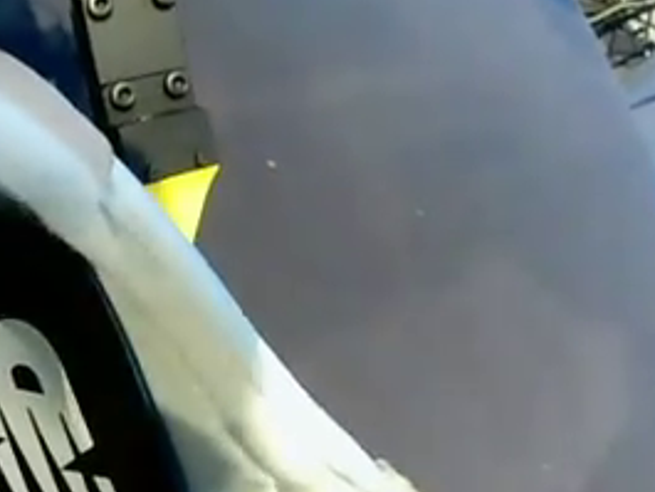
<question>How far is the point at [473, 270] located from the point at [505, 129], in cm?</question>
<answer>About 8 cm apart.</answer>
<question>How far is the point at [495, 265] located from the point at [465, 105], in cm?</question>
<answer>About 7 cm apart.</answer>
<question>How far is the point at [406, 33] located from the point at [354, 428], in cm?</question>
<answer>About 17 cm apart.</answer>
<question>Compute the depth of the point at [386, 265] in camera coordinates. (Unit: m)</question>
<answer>I'd estimate 0.19 m.</answer>
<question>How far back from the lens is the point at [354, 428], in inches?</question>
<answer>Approximately 7 in.</answer>
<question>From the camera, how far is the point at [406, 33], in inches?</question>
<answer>It's 9 in away.</answer>
